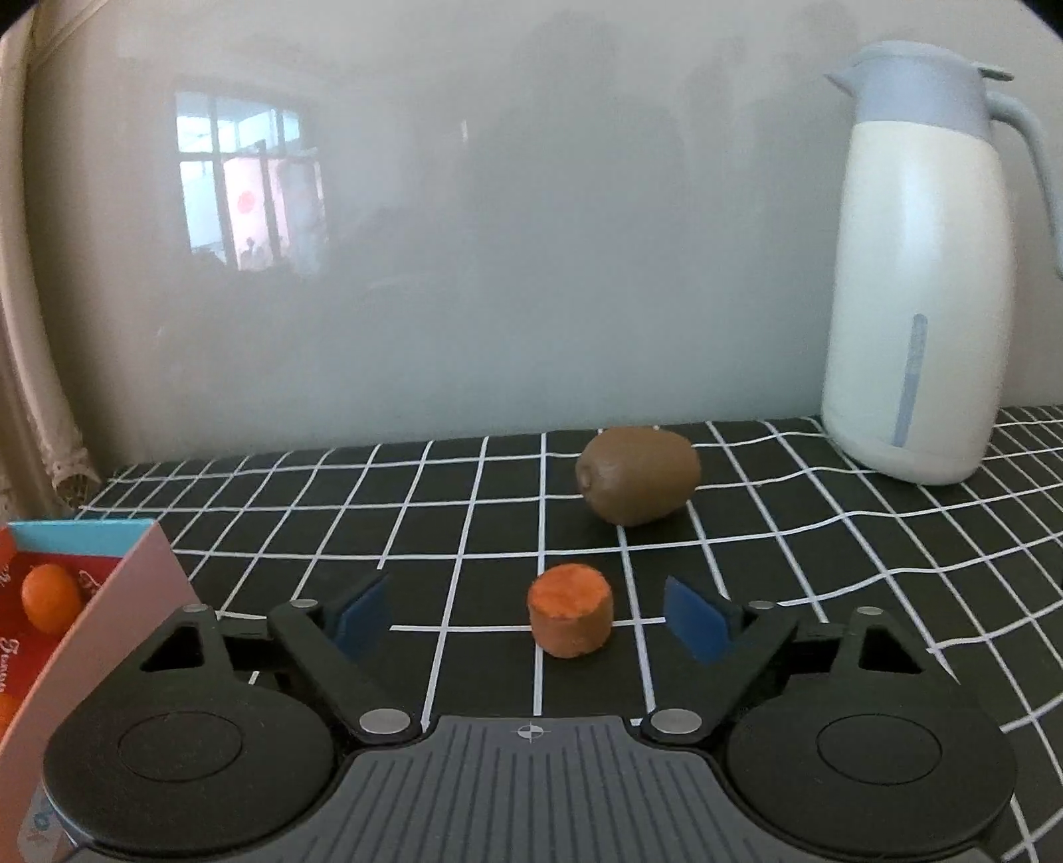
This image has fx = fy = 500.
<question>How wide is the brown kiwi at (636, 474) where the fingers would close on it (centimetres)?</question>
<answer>6.0 centimetres</answer>
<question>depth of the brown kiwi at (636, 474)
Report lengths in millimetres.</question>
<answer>220 millimetres</answer>
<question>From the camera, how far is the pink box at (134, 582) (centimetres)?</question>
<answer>14.5 centimetres</answer>
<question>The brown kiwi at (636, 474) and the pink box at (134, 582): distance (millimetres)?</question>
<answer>221 millimetres</answer>
